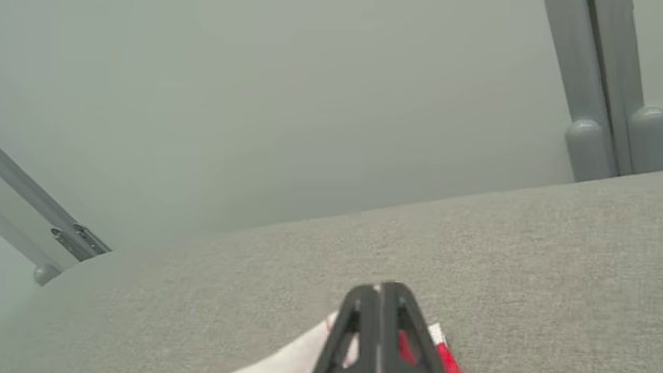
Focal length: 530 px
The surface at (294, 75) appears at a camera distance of 66.9 cm.
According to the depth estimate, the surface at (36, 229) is 103.4 cm from the camera.
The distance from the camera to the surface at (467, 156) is 65.1 cm.
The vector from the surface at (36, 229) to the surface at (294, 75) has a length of 67.0 cm.
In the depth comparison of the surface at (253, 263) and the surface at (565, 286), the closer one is the surface at (565, 286).
